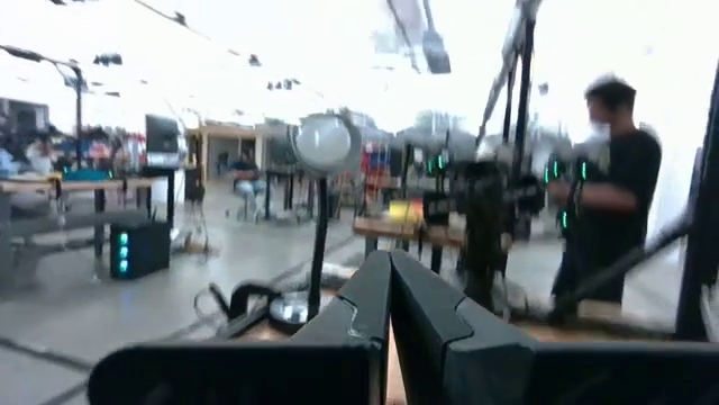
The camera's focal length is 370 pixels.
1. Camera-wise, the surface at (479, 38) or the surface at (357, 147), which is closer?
the surface at (357, 147)
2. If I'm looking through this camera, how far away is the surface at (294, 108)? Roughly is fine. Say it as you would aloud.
five hundred thirty-seven centimetres
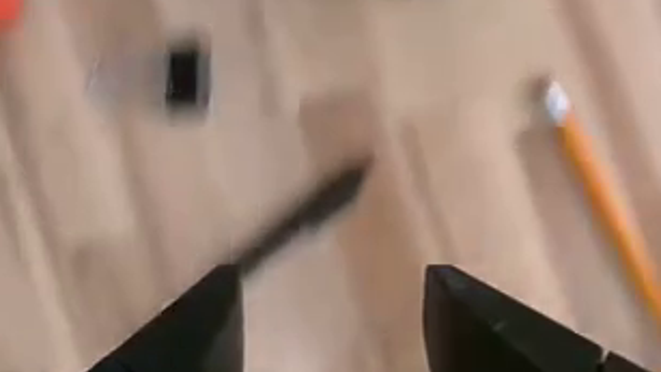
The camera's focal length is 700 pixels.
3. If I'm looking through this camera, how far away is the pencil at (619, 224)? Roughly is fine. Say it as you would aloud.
thirty-three centimetres
